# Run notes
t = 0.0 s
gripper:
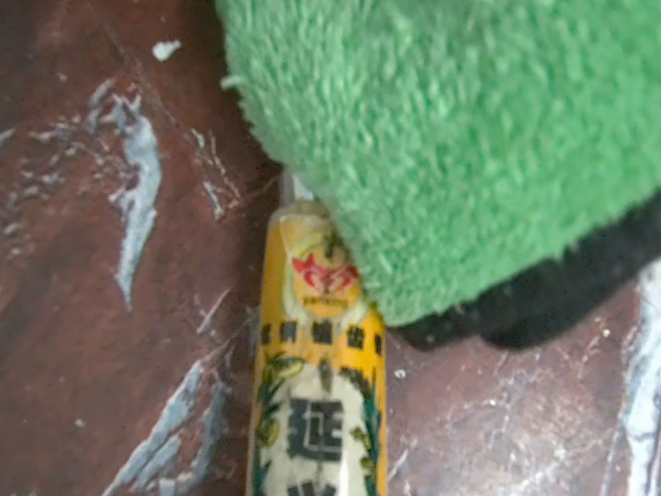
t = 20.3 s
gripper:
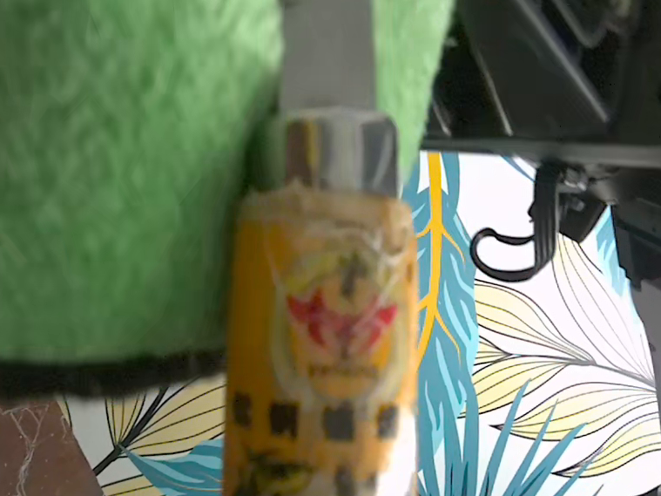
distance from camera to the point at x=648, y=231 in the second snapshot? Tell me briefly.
25.8cm.
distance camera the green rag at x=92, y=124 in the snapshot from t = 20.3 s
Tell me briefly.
5.4cm, roughly.
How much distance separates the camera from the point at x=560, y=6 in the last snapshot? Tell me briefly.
Approximately 11.0cm.
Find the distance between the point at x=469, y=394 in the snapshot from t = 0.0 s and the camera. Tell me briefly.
11.4cm.
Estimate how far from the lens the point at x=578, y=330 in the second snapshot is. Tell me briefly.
Close to 70.0cm.
